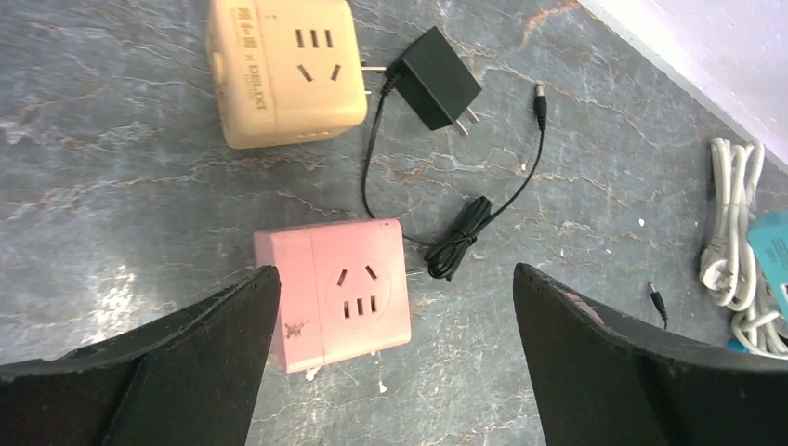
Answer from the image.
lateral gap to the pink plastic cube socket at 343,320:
23mm to the left
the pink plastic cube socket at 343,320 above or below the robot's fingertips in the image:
below
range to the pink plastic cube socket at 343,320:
174mm
